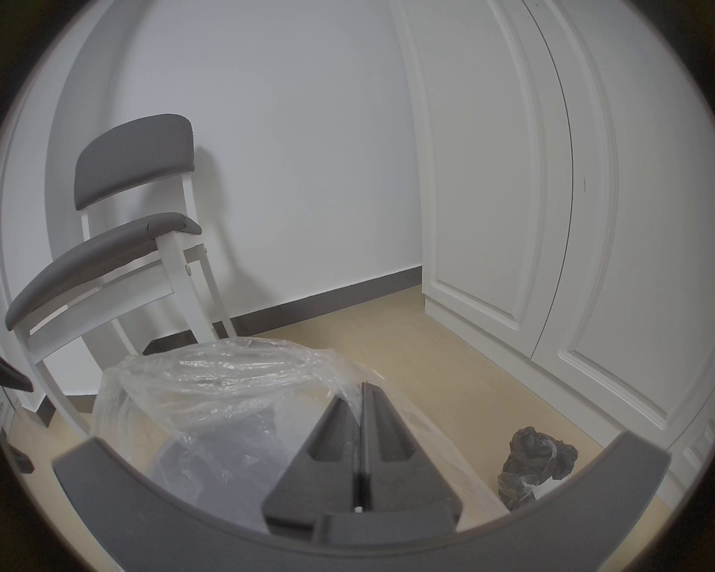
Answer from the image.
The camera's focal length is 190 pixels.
Q: which one closer to camera, the spot at pixel (309, 180) or the spot at pixel (429, 395)?
A: the spot at pixel (429, 395)
Q: When you look at this picture and think about how far things are from the camera, which would you say is nearer, the spot at pixel (474, 377) or the spot at pixel (415, 224)?
A: the spot at pixel (474, 377)
Q: Is the distance from the camera to the spot at pixel (422, 156) greater than the distance to the spot at pixel (327, 177)? (Y/N)
A: N
Q: How far does the camera sit from the spot at pixel (415, 191)? Say it as you would aloud.
A: seventy-four centimetres
